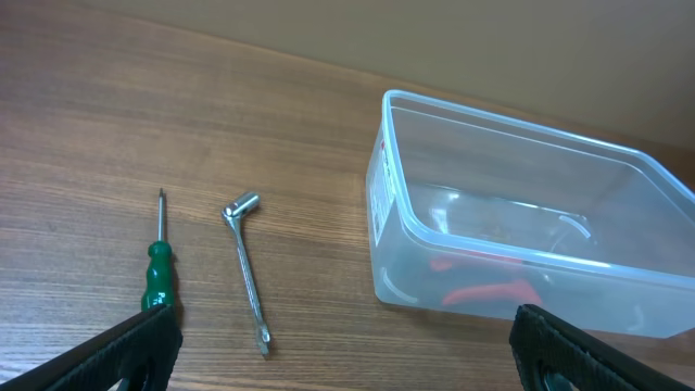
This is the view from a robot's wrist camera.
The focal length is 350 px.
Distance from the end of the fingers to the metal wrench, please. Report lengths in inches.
Approx. 8.9 inches

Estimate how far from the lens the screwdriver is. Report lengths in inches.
Approx. 8.7 inches

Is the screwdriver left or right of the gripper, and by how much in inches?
4.7 inches left

